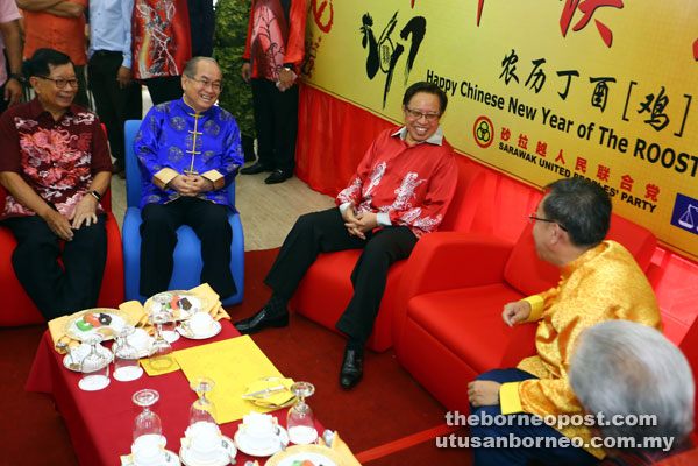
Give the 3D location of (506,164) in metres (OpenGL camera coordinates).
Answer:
(0.77, 0.33, -2.93)

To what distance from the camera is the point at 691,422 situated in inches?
42.9

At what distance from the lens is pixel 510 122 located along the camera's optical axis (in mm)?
2865

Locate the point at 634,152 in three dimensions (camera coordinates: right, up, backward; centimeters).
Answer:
(111, 31, -233)

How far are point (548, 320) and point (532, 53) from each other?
1403 millimetres

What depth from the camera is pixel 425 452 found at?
7.07ft

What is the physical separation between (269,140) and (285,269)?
2241 millimetres

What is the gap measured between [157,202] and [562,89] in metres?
1.91

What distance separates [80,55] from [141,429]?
356 centimetres

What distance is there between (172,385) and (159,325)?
0.29 m

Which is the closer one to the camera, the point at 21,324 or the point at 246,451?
the point at 246,451

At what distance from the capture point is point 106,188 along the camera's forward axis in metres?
2.86

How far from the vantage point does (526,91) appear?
275 centimetres

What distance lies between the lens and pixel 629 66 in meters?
2.31

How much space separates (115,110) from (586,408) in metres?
4.05

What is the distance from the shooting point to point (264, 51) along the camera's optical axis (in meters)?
4.39

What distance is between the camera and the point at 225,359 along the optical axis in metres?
1.91

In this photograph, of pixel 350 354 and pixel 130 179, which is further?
pixel 130 179

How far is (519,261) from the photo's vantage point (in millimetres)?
2520

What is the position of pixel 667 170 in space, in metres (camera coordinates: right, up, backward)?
(1.17, 0.23, -2.22)

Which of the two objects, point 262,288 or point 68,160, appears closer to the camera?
point 68,160

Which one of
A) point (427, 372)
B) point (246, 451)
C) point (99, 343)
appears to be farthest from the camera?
point (427, 372)

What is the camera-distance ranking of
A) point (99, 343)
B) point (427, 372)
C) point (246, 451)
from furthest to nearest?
point (427, 372) → point (99, 343) → point (246, 451)
